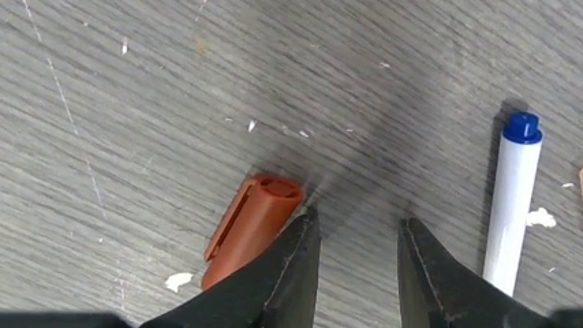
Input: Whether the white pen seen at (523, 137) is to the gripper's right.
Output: Yes.
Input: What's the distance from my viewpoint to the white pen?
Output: 0.130 m.
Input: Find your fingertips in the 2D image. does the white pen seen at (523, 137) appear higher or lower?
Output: Higher.
